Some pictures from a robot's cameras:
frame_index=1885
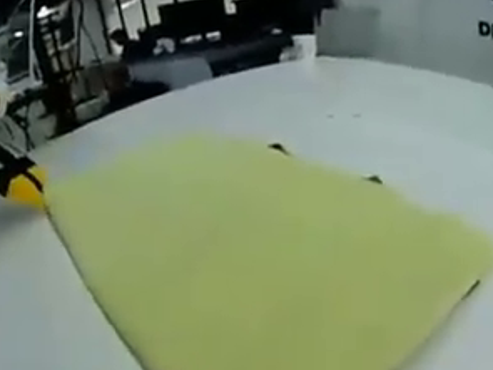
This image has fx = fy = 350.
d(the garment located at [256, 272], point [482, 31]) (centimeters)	263.0
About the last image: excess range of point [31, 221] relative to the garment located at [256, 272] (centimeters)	14.0
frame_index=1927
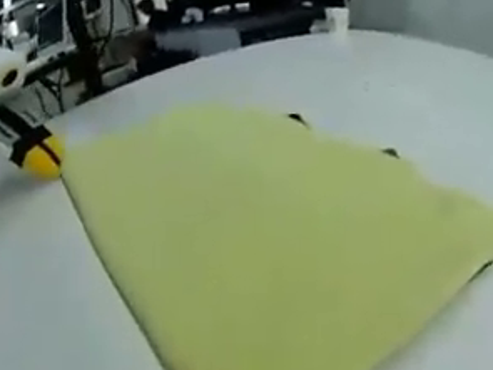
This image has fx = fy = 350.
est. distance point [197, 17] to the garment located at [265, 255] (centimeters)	278.7
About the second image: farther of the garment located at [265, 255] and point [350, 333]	garment located at [265, 255]
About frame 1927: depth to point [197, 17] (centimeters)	257.4
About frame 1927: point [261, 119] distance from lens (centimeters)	37.5
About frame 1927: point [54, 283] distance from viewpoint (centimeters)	20.7
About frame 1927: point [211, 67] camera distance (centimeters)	69.9
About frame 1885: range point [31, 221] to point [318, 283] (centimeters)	31.4
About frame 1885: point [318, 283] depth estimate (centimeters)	18.0
